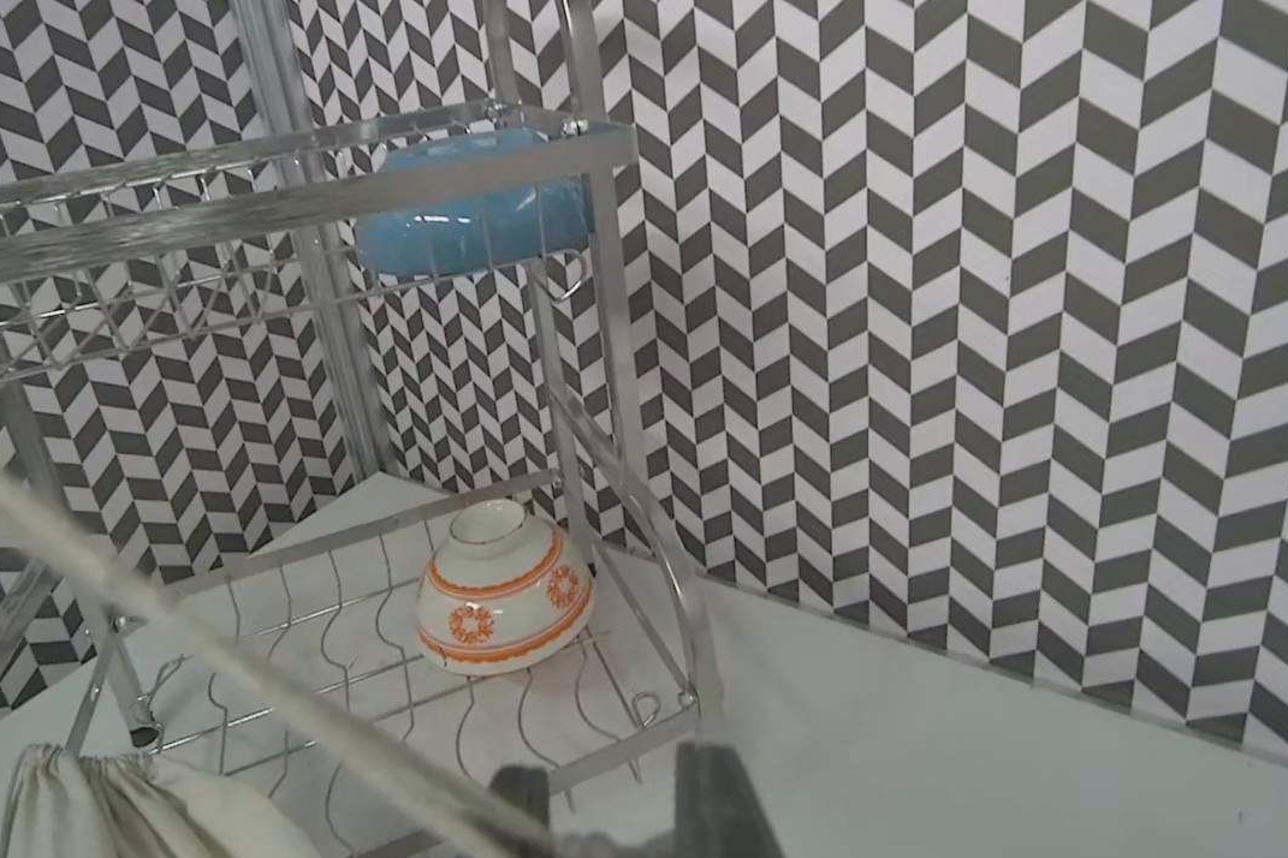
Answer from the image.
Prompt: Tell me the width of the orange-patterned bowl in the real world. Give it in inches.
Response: Approx. 3.8 inches.

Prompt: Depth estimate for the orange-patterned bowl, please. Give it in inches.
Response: Approx. 18.5 inches.

